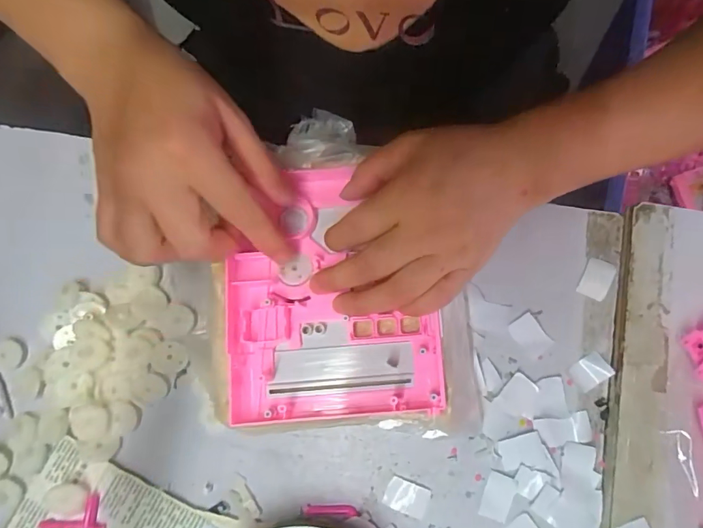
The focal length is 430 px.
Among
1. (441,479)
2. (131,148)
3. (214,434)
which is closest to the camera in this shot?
(131,148)

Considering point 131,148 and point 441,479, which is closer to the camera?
point 131,148

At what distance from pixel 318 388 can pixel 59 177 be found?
26.6 cm

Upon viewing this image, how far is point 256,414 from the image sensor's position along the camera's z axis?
0.894 ft

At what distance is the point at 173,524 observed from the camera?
0.29m

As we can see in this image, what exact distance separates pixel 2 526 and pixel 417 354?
30.2cm

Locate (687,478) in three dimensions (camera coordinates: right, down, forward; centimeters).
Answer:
(21.5, 13.7, 24.2)

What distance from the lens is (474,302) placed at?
0.999 ft

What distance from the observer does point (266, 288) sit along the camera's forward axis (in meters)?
0.30

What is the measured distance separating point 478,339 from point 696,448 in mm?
154

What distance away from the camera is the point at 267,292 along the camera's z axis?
0.30 metres

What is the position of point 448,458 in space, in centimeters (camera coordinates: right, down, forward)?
(6.8, 13.4, 28.1)

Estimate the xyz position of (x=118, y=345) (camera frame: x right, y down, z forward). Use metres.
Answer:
(-0.161, 0.059, 0.325)

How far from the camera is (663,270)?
11.04 inches

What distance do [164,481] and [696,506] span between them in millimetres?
352

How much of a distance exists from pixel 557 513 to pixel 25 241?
1.408 feet

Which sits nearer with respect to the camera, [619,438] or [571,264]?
[619,438]

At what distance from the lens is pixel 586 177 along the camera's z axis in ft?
0.85

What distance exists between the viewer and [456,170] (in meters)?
0.24

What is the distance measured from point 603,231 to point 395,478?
0.23m

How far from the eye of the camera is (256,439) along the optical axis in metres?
0.31

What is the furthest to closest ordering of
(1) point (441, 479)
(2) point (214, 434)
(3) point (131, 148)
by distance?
(2) point (214, 434), (1) point (441, 479), (3) point (131, 148)
